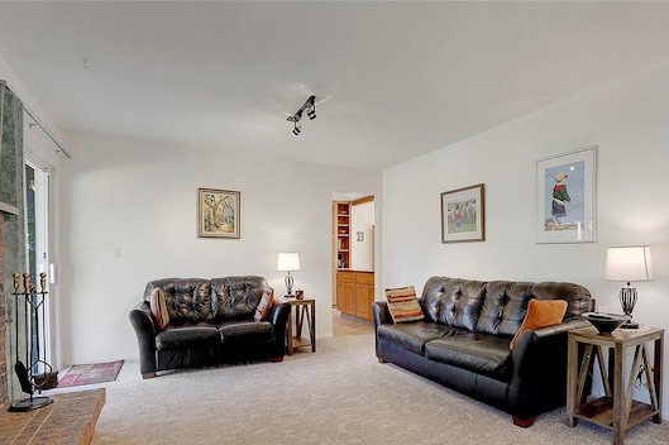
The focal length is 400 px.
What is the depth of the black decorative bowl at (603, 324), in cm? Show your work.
Edges: (583, 316), (628, 320)
Actual span ~ 29.7 cm
Apparent span = sqrt((628 - 583)**2 + (320 - 316)**2) = 45 px
Depth = focal length * actual span / apparent span = 400 * 29.7 / 45 = 264.0 cm
